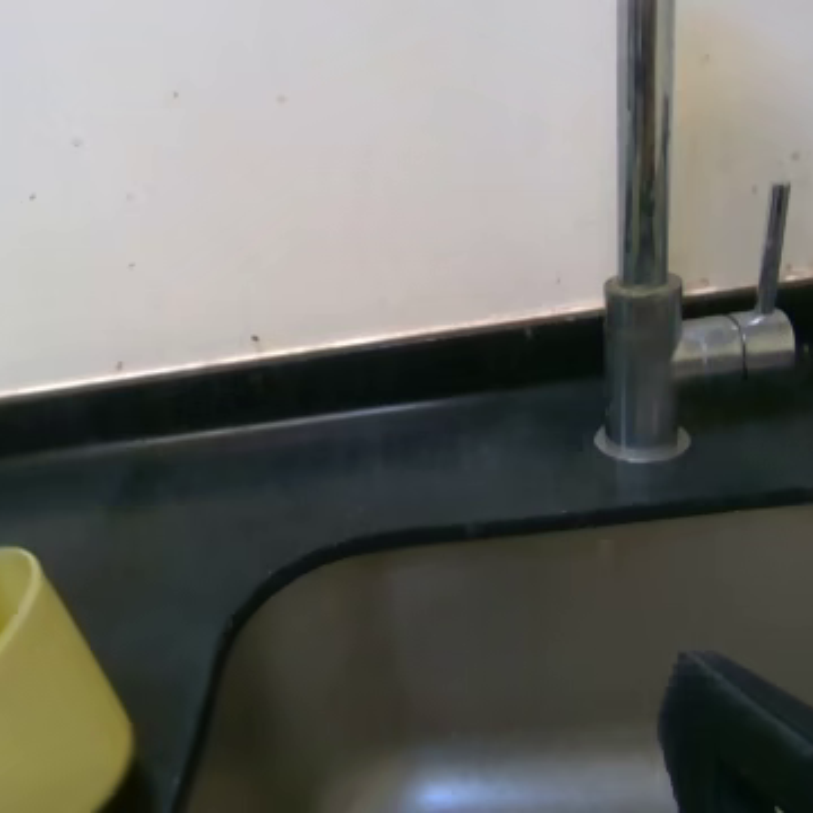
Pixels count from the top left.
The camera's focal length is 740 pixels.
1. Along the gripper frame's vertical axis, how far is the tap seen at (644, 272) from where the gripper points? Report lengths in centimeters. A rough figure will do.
Down: 4 centimeters
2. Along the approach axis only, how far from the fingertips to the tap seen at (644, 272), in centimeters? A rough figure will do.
29 centimeters
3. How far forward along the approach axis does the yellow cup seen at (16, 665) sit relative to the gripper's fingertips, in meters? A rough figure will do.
0.10 meters
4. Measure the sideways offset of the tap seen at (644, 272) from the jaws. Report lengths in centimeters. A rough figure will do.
Right: 17 centimeters
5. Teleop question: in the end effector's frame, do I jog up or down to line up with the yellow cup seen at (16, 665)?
Down
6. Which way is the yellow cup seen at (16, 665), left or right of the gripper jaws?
Left
